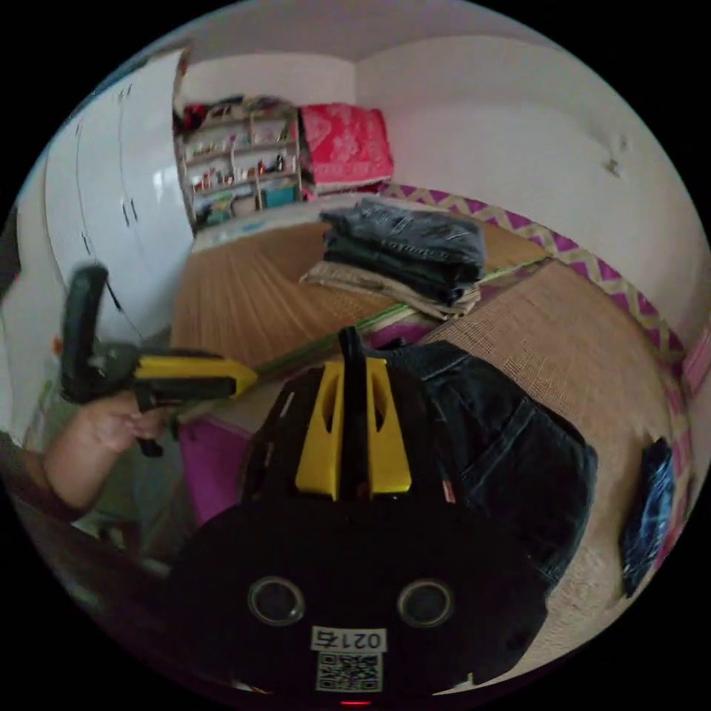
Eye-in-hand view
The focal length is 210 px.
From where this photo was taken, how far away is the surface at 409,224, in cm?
approx. 46.0 cm
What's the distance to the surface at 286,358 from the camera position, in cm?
approx. 35.8 cm
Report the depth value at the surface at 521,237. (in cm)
approx. 120.3 cm
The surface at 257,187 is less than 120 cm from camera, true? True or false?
false
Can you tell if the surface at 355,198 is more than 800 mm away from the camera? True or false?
true
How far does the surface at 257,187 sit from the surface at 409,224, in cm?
approx. 231.3 cm
